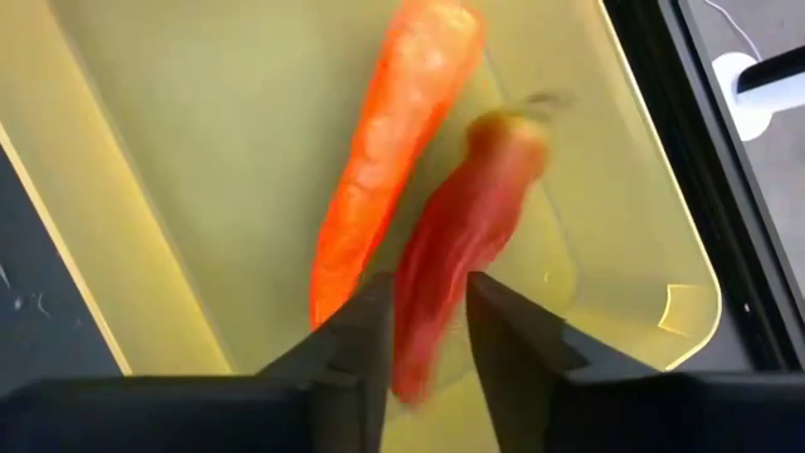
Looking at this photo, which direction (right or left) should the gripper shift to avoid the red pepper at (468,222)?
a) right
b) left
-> b) left
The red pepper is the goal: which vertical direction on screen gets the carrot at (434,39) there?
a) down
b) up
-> a) down
